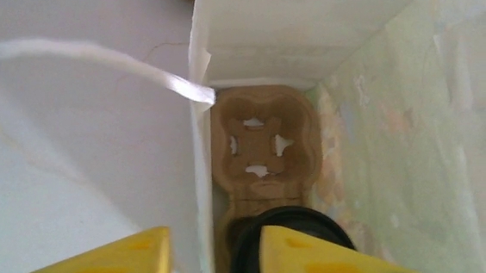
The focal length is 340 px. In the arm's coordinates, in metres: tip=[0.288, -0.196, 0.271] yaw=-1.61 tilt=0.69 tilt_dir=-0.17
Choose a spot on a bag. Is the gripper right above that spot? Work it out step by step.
Bag: pixel (296, 6)
Spot straight below the gripper: (190, 212)
Gap right in the image ≈ 0.053 m
Gap up in the image ≈ 0.112 m
Image right, in the arm's axes = (cos(yaw), sin(yaw)) = (cos(-1.61), sin(-1.61)) = (-0.039, -0.999)
Image up, in the arm's axes = (-sin(yaw), cos(yaw)) = (0.999, -0.039)
Move = gap right × image right + gap up × image up = 0.053 × (-0.039, -0.999) + 0.112 × (0.999, -0.039) = (0.110, -0.057) m
New position = tip + move = (0.288, -0.196) + (0.110, -0.057) = (0.398, -0.253) m
Distance to move = √(0.110² + (-0.057)²) = 0.124 m
Lined up (within 0.02 m)? 0.124 ≥ 0.02, so no
